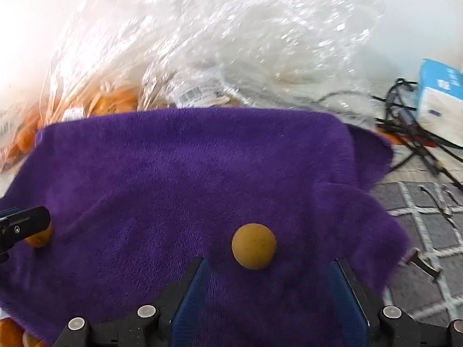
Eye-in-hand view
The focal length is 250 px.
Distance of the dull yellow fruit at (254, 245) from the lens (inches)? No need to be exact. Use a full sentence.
The distance from the camera to the dull yellow fruit at (254, 245) is 6 inches.
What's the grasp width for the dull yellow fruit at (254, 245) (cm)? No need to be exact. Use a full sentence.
In reality, the dull yellow fruit at (254, 245) is 3 centimeters wide.
